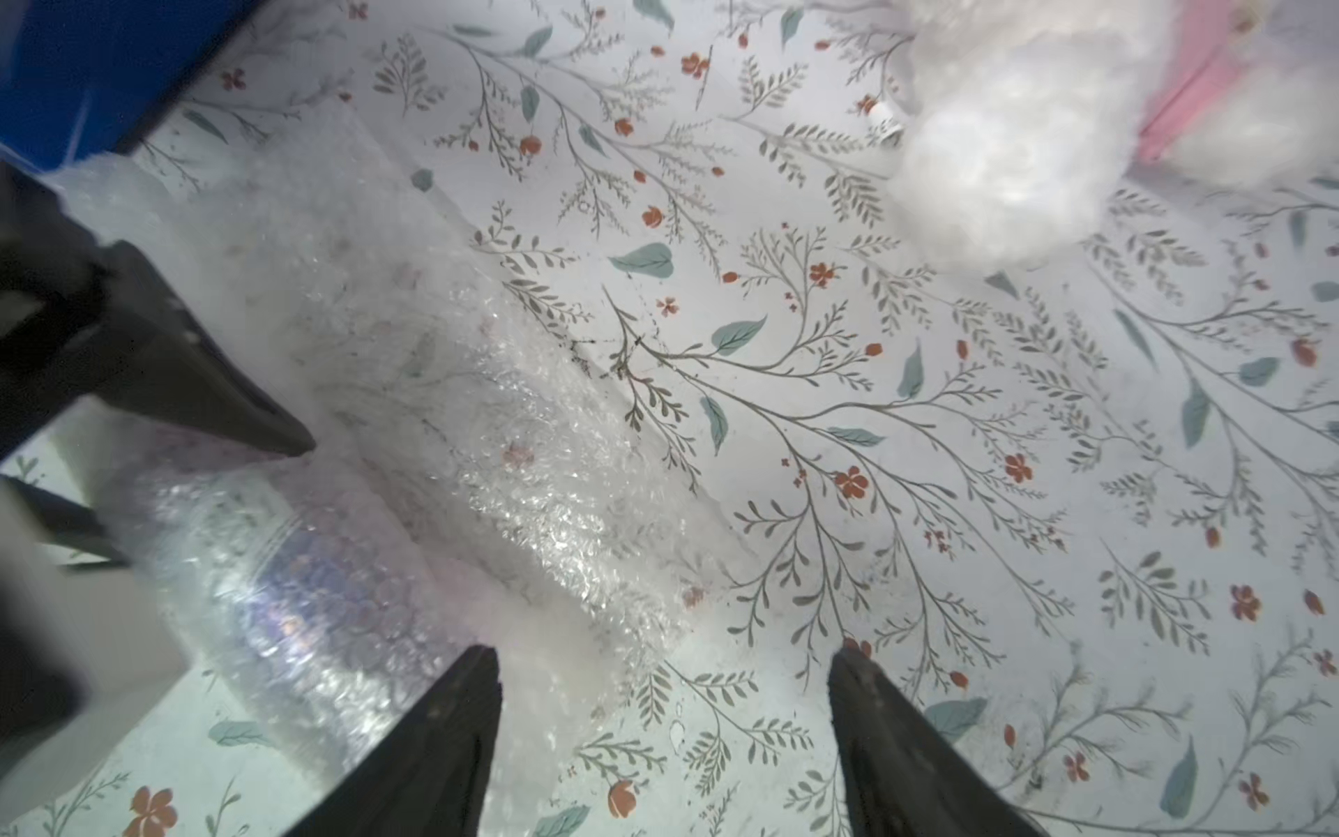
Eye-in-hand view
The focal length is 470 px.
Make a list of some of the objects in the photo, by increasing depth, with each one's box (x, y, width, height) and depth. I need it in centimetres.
1. white plush toy: [889, 0, 450, 271]; 15.1 cm
2. clear bubble wrap: [53, 113, 699, 722]; 21.8 cm

